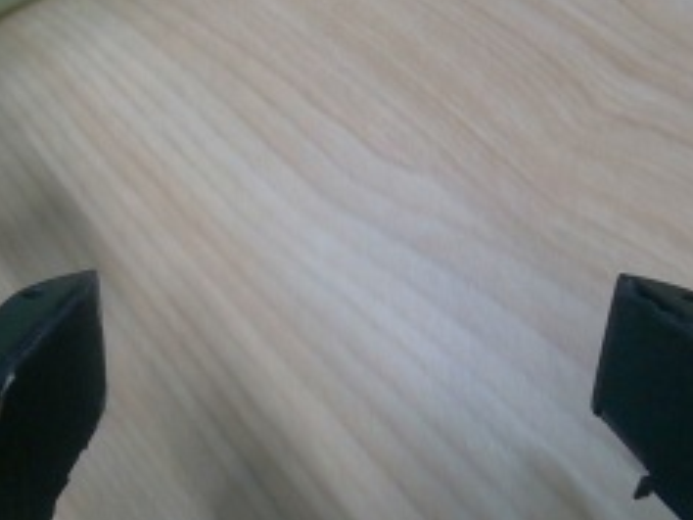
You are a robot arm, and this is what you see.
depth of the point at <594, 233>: 6 inches.
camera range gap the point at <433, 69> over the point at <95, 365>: 4 inches.
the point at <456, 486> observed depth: 5 inches.
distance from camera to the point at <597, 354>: 5 inches.
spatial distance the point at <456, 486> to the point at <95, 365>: 3 inches.
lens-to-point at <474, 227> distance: 6 inches.
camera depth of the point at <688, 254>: 6 inches.
